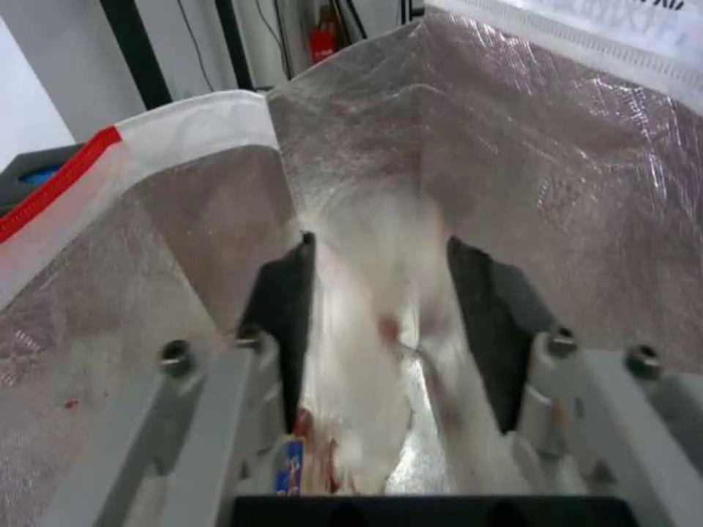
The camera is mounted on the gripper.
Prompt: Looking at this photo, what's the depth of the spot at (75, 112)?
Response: Close to 65.2 cm.

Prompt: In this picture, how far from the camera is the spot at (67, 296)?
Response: 18.9 cm from the camera.

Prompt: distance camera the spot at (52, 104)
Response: About 60.8 cm.

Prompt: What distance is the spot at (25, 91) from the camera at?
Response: Estimated at 59.5 cm.

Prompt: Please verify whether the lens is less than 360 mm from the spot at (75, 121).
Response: nope

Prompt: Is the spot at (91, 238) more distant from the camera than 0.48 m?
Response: nope

